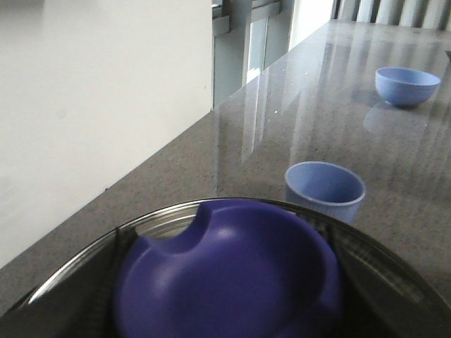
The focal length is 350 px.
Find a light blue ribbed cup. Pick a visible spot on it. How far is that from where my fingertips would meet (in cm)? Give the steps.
Where the fingertips would meet: at (224, 253), depth ≈ 11.6 cm
Light blue ribbed cup: at (323, 186), depth ≈ 41.3 cm
Forward = object depth − fingertip depth = 41.3 − 11.6 = 29.7 cm
Right of the fingertips ≈ 11.6 cm
Down from the fingertips ≈ 0.5 cm
Total distance = √(forward² + right² + down²) = √(29.7² + 11.6² + 0.5²) = 31.9 cm
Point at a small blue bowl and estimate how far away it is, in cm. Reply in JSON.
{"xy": [404, 87], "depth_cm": 81.3}
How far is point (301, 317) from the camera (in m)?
0.088
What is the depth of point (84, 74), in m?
0.407
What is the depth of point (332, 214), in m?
0.354
